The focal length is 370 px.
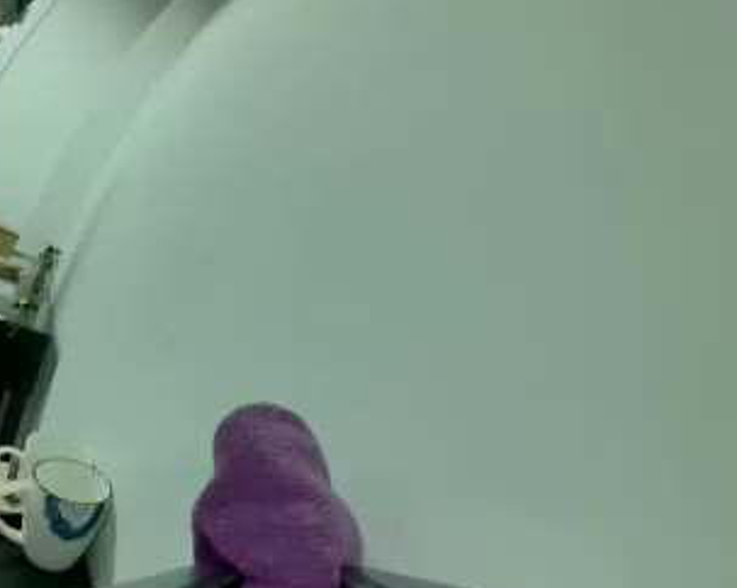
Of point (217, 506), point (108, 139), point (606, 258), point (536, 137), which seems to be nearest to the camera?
point (217, 506)

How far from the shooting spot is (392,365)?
17.0 cm

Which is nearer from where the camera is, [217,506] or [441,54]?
[217,506]

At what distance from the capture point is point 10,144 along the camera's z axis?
1.279 meters

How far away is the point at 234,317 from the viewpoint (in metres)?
0.262

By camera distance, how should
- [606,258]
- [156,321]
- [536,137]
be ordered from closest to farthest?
[606,258], [536,137], [156,321]

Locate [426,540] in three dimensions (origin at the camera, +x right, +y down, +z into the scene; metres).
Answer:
(0.026, 0.092, 0.121)

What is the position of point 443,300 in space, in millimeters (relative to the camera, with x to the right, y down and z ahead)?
(35, 2, 172)

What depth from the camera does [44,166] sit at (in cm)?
137.6

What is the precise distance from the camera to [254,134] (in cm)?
40.9

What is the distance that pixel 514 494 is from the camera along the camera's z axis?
0.378 ft

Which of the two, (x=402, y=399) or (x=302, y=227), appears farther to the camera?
(x=302, y=227)

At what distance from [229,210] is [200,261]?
2.31 inches

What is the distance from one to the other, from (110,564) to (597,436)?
36.9cm

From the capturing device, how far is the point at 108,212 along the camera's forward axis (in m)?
0.777

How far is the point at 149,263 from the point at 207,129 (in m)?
0.250

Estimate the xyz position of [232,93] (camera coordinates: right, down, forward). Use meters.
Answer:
(-0.206, -0.336, 0.559)

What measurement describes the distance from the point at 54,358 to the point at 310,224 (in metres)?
0.718

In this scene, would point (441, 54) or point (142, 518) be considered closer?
point (142, 518)

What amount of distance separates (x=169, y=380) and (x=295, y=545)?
253 millimetres

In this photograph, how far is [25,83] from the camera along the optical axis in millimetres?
1312

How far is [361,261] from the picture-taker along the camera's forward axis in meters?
0.215

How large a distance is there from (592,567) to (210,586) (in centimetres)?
11.5
